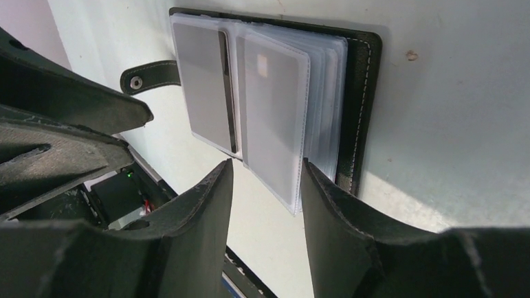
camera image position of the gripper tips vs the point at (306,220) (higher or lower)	higher
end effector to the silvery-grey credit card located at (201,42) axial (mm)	81
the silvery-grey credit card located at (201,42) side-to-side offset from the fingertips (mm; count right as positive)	-41
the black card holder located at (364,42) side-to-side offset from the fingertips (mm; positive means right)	+39
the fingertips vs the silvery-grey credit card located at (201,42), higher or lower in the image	lower
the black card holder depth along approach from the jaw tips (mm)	20
